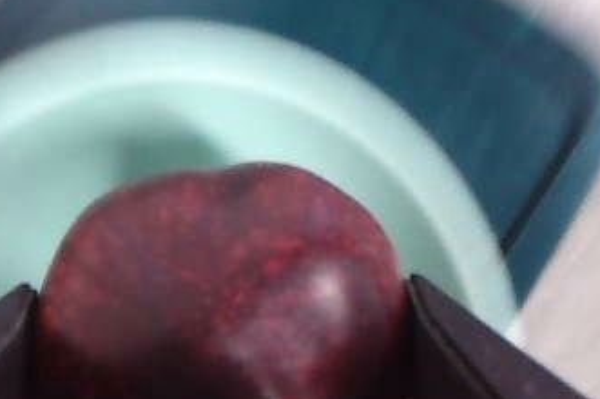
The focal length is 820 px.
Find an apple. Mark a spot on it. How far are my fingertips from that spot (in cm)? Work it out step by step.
Where the fingertips would meet: at (230, 304), depth ≈ 12.3 cm
Apple: at (220, 349), depth ≈ 9.4 cm
Forward = object depth - fingertip depth = 9.4 - 12.3 = -2.9 cm
Right of the fingertips ≈ -0.1 cm
Down from the fingertips ≈ -0.2 cm
Distance = √(forward² + right² + down²) = √((-2.9)² + (-0.1)² + (-0.2)²) = 2.9 cm
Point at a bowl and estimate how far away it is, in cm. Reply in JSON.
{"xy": [187, 82], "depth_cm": 19.5}
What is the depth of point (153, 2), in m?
0.23
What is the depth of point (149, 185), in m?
0.12
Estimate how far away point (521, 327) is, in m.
0.21
